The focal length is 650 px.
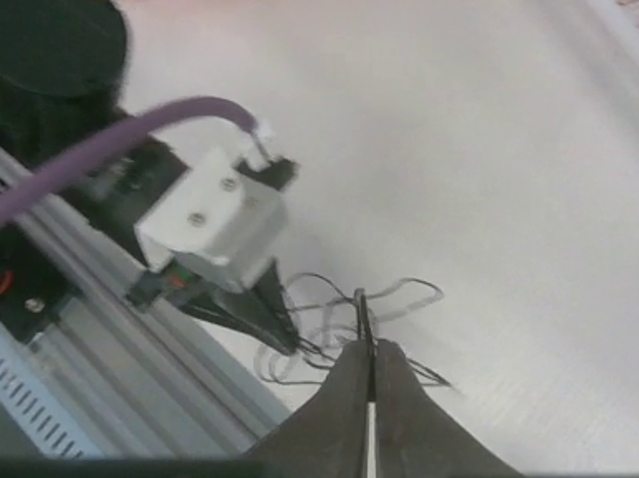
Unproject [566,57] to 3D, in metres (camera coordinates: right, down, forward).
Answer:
(0.201, -0.148, 0.519)

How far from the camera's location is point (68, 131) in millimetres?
282

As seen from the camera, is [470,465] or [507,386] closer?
[470,465]

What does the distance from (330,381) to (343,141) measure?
45.6 cm

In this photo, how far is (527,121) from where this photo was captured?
51.1 cm

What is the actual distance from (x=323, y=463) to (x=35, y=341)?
573 mm

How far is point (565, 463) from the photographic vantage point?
41.9 centimetres

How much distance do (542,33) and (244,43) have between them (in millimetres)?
270

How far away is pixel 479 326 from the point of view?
0.47 meters

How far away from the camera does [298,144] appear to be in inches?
22.42

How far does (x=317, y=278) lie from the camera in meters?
0.52

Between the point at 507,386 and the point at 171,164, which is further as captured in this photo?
the point at 507,386

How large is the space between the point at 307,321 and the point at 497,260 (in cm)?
15.6

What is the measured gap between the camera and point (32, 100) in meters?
0.26

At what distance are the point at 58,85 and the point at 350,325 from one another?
0.30 metres

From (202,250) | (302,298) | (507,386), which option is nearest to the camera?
(202,250)

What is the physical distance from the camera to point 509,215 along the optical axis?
48.9cm

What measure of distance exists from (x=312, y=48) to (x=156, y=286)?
1.062 feet

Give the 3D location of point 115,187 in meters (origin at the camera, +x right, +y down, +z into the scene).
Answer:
(-0.099, -0.025, 0.328)

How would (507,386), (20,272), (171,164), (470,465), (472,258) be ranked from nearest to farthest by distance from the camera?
(470,465) → (171,164) → (507,386) → (472,258) → (20,272)

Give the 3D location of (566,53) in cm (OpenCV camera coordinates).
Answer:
(20.2, -15.1, 52.0)

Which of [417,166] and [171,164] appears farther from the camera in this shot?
[417,166]

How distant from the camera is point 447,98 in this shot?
539 millimetres
